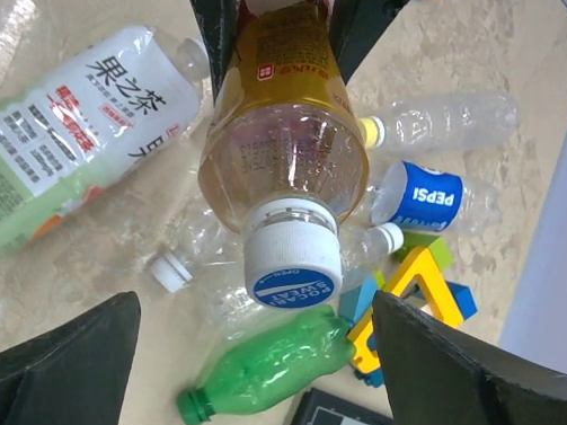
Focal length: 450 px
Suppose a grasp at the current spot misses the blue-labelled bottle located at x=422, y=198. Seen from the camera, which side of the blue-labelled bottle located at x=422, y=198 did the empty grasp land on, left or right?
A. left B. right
A

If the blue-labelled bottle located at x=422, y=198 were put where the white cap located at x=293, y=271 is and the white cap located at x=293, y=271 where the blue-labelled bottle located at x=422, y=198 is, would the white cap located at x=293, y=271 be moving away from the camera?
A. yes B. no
A

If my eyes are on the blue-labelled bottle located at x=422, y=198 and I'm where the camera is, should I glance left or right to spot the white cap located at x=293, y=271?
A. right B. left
B

